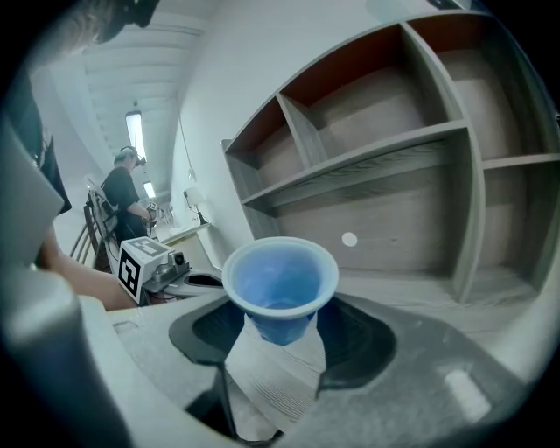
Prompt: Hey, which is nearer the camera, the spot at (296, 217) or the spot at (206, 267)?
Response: the spot at (296, 217)

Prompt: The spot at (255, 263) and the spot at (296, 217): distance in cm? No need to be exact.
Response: 41 cm

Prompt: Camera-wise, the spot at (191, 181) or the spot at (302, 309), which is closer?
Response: the spot at (302, 309)

